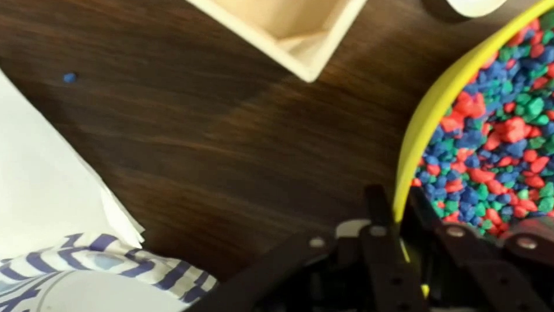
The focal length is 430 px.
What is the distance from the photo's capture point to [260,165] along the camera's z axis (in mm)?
231

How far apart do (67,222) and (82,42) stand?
0.094 meters

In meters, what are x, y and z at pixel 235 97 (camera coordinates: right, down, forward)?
(-0.021, -0.030, 0.221)

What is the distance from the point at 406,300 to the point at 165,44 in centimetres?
17.3

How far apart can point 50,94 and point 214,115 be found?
0.263 feet

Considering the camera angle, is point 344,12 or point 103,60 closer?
point 344,12

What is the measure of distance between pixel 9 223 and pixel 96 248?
67 mm

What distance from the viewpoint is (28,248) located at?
0.241 meters

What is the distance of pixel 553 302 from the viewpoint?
105 mm

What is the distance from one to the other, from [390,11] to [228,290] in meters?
0.161

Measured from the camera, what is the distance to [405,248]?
0.148 metres

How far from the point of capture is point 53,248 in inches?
8.02

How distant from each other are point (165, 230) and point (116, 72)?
0.287 ft

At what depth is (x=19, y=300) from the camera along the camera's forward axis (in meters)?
0.233

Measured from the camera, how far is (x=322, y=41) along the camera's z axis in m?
0.151

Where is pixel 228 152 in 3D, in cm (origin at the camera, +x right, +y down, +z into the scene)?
(-2.5, -0.2, 23.0)

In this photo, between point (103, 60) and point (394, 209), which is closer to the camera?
point (394, 209)

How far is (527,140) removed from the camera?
19.3cm

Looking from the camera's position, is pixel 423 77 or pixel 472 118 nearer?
pixel 472 118

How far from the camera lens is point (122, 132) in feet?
0.749

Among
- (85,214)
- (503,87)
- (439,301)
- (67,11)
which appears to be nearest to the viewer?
(439,301)

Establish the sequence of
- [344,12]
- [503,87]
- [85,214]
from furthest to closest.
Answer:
[85,214], [503,87], [344,12]

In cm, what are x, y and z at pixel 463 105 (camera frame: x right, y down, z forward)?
(8.0, -2.2, 17.8)
